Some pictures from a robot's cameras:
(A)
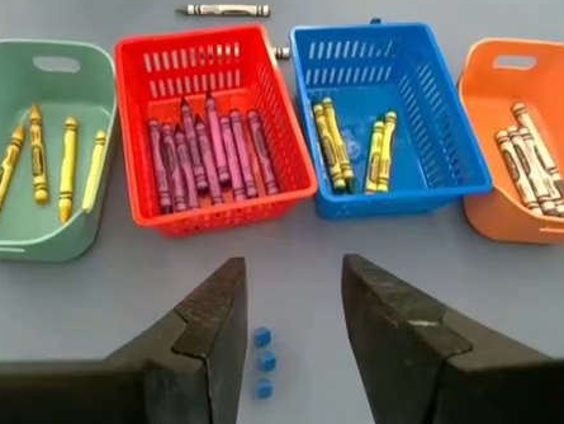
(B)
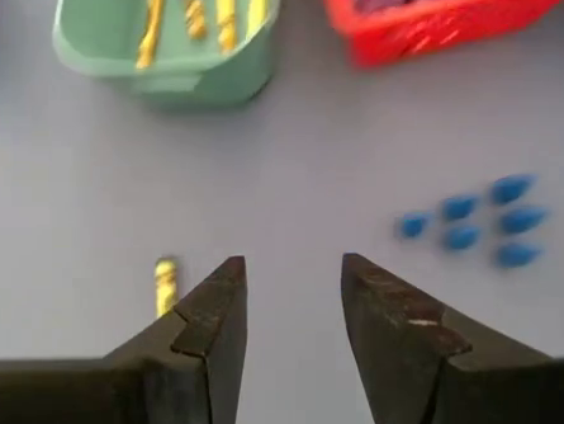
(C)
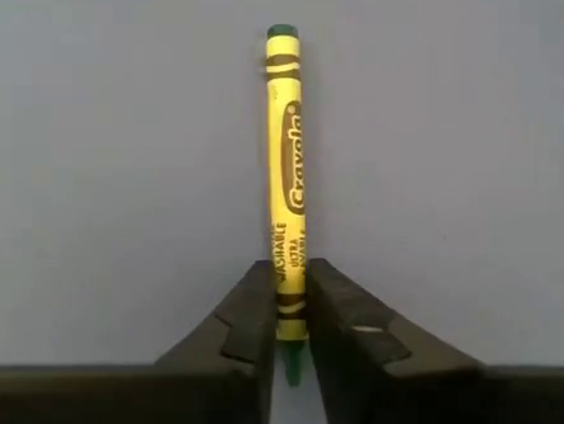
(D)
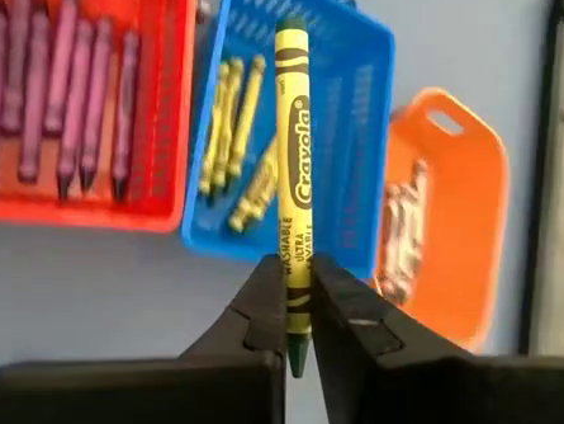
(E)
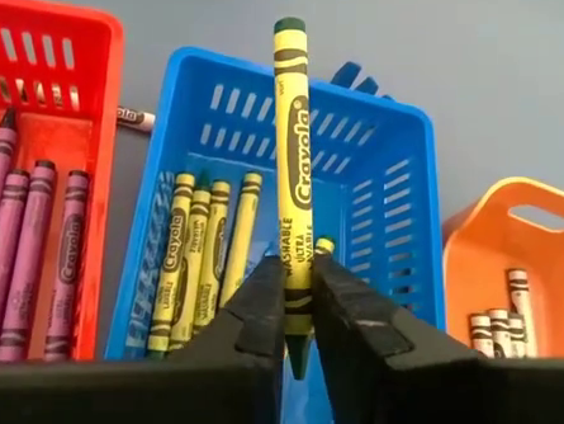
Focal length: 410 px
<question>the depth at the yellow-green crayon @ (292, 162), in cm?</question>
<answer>10.0 centimetres.</answer>
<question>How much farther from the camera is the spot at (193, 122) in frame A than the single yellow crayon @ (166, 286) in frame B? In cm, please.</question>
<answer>11.8 centimetres.</answer>
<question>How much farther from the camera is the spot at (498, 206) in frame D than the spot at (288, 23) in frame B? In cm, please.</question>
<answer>6.0 centimetres.</answer>
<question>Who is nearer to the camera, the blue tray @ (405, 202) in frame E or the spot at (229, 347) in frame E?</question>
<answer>The spot at (229, 347) in frame E.</answer>
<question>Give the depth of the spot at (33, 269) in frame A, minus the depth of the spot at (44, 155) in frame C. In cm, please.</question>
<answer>16.7 centimetres.</answer>
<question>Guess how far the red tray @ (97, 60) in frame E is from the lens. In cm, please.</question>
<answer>15.7 centimetres.</answer>
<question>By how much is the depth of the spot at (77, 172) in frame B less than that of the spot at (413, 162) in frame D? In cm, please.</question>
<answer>9.8 centimetres.</answer>
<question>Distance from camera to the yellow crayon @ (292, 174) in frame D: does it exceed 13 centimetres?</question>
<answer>No.</answer>
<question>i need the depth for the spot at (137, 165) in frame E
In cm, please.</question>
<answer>18.9 centimetres.</answer>
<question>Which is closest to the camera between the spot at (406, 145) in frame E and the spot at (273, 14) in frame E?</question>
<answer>The spot at (406, 145) in frame E.</answer>
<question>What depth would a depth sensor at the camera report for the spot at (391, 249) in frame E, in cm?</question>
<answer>18.2 centimetres.</answer>
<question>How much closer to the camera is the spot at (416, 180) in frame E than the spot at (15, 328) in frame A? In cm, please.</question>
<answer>7.5 centimetres.</answer>
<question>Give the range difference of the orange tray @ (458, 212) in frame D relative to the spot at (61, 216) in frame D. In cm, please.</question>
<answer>17.5 centimetres.</answer>
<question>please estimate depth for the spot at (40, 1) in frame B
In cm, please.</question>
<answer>27.3 centimetres.</answer>
